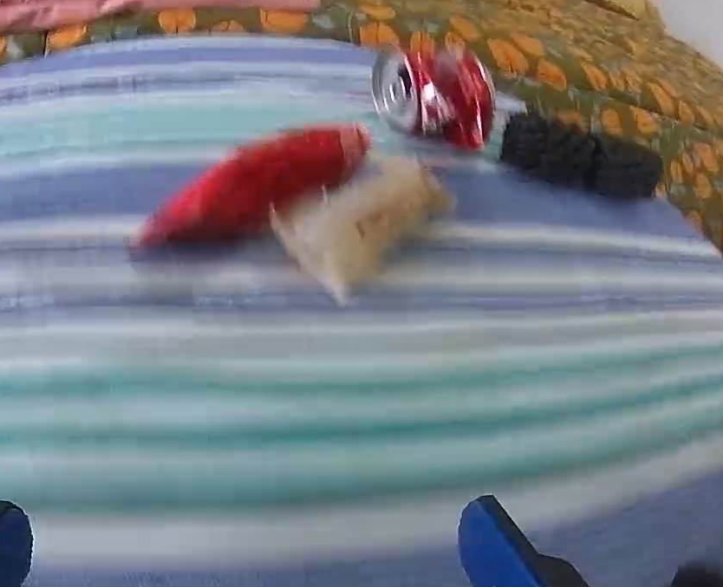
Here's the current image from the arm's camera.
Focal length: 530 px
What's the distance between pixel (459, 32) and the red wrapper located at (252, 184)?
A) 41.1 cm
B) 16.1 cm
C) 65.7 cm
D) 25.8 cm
A
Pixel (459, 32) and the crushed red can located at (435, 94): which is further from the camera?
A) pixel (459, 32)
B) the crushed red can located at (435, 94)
A
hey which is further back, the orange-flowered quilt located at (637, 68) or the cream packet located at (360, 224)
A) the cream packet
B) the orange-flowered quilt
B
